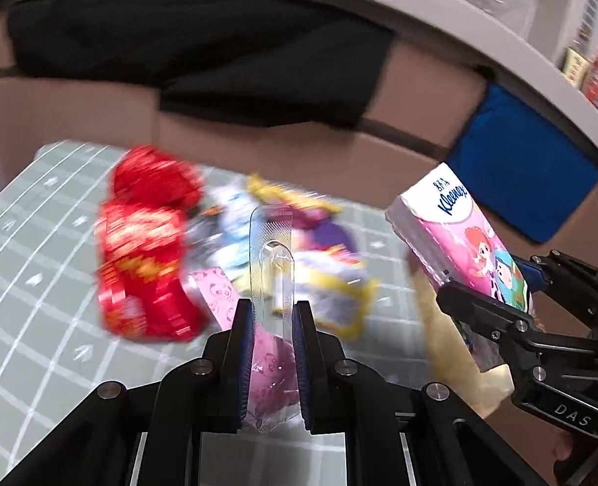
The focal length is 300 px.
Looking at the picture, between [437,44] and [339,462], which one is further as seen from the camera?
[437,44]

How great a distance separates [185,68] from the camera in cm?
33.5

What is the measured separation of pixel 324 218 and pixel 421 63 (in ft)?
0.813

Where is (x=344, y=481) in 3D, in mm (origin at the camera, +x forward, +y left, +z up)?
(187, -42, -193)

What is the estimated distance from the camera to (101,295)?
7.40 inches

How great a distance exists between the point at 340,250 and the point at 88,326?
9.99 inches

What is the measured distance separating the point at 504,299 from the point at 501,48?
1.140ft

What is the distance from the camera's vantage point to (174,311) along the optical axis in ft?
0.750

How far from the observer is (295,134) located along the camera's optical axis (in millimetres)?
412

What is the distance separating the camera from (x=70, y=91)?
358mm

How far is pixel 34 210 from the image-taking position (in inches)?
10.75

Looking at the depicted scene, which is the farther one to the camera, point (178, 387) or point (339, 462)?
point (339, 462)

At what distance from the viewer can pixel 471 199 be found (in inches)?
5.88

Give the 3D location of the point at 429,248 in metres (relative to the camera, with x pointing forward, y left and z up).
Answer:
(0.138, -0.063, -0.003)

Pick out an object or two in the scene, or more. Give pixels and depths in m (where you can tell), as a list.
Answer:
- red wrapper [142, 246]: 0.245 m
- yellow-purple wrapper [319, 255]: 0.294 m
- blue bag [516, 162]: 0.392 m
- green grid mat [0, 290]

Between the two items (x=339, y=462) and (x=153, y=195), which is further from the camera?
(x=153, y=195)

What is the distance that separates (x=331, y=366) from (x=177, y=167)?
0.839ft

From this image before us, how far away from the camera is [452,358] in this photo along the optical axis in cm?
30.9
